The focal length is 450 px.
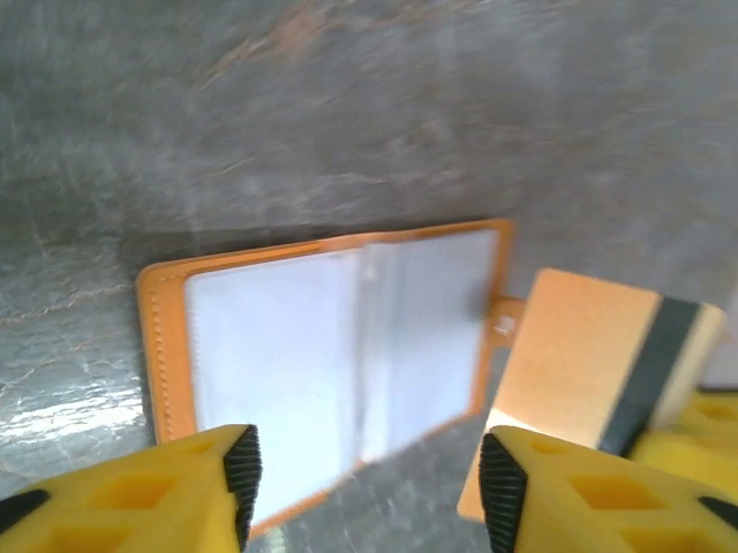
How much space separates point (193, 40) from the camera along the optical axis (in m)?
0.12

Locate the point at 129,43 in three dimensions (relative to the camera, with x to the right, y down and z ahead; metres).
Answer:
(-0.057, -0.057, 0.110)

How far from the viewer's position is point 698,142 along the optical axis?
12.93 inches

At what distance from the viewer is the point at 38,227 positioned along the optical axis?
4.29 inches

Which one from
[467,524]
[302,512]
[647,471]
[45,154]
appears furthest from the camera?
[467,524]

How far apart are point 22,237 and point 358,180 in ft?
0.33

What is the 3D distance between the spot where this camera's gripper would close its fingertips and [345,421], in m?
0.08

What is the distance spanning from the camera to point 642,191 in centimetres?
29.6

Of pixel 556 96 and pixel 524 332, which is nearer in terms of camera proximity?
pixel 524 332

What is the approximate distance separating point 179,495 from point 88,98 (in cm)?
9.5

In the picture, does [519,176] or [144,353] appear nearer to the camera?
[144,353]

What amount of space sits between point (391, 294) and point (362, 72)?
7.8 cm

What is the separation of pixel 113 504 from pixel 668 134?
1.165 feet

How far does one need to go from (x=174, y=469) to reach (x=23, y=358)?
2.86 inches

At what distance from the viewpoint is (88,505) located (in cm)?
6.1

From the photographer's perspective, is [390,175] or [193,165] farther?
[390,175]

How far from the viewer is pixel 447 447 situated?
0.24 m

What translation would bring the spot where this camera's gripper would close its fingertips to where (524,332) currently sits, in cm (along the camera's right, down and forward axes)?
(4.6, -1.9, 3.9)

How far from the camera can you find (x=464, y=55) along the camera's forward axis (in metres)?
0.17

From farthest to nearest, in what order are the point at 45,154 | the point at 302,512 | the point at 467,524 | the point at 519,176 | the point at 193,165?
the point at 467,524 → the point at 519,176 → the point at 302,512 → the point at 193,165 → the point at 45,154

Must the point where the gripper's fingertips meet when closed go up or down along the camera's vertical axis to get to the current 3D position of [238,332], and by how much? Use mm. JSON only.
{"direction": "up", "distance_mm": 18}

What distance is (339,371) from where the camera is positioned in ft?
0.55

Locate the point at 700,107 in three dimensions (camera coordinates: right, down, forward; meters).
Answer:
(0.236, -0.119, 0.315)

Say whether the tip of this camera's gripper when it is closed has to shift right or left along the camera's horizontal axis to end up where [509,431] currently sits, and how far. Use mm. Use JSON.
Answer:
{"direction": "right", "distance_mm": 26}

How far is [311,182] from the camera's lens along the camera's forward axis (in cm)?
15.0

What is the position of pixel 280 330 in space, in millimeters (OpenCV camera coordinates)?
(-27, 17, 147)

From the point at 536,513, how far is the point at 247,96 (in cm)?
12.3
